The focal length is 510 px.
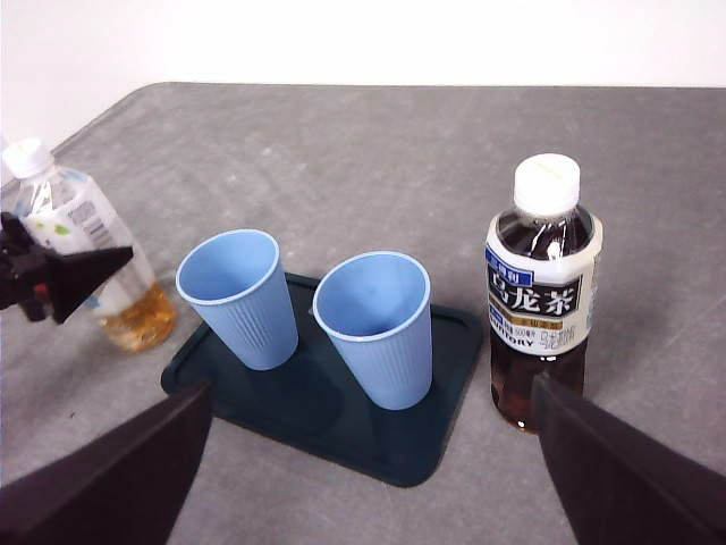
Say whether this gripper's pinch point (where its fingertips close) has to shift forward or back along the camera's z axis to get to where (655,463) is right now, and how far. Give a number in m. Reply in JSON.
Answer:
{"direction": "back", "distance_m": 0.042}

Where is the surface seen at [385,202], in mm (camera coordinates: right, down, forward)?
(15, -80, 597)

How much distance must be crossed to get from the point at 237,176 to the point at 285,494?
449 millimetres

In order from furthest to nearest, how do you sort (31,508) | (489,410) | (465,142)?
(465,142) → (489,410) → (31,508)

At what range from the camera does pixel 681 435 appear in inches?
13.93

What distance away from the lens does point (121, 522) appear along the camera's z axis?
8.6 centimetres

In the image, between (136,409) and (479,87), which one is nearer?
(136,409)

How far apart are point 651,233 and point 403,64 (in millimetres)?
447

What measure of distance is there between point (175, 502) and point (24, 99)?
1.092m

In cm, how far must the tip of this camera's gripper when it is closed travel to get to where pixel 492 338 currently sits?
22.4

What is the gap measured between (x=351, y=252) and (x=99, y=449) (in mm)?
463

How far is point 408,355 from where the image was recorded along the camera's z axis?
1.153ft

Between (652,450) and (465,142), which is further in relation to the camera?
(465,142)

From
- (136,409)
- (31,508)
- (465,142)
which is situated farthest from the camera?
(465,142)

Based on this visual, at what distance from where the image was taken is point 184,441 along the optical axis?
106 mm

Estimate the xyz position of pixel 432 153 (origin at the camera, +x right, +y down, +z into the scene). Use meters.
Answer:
(0.077, -0.148, 0.648)

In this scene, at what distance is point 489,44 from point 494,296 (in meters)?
0.520

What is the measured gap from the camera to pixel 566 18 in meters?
0.638

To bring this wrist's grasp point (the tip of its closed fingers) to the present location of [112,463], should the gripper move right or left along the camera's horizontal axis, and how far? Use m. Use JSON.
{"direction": "left", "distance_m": 0.043}

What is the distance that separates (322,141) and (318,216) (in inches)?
6.44

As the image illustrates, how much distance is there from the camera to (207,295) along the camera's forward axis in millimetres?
425

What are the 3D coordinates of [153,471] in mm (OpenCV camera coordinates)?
(-40, 37, 95)

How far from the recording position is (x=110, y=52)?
0.957 m

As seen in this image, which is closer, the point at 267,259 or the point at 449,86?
the point at 267,259

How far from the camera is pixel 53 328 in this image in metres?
0.552

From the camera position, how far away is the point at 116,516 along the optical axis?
8.4cm

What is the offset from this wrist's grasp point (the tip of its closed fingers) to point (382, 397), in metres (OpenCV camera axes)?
(0.007, 0.068, 0.267)
